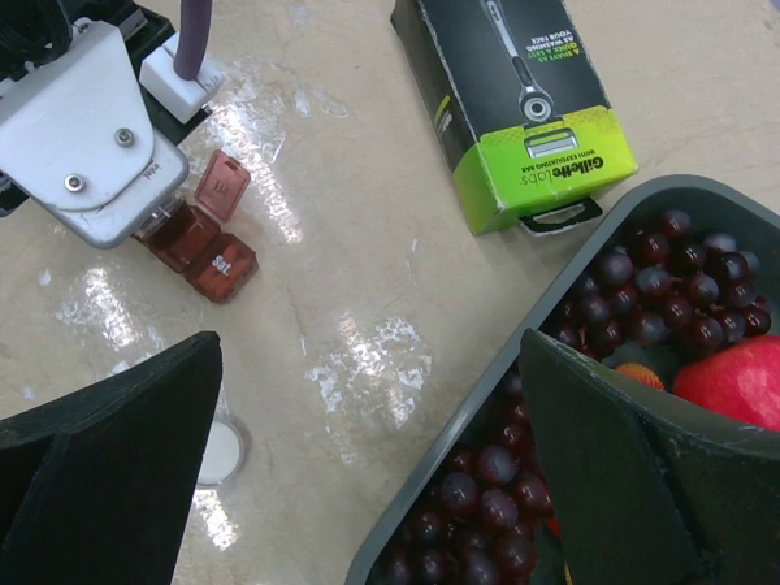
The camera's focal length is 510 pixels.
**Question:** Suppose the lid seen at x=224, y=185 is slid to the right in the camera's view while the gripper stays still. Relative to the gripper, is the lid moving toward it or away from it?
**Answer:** toward it

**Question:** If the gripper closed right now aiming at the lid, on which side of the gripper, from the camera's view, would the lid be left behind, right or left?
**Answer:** left

